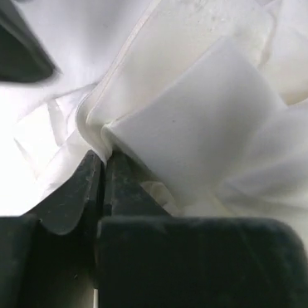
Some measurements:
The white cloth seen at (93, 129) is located 0.7 inches from the end effector's fingertips.
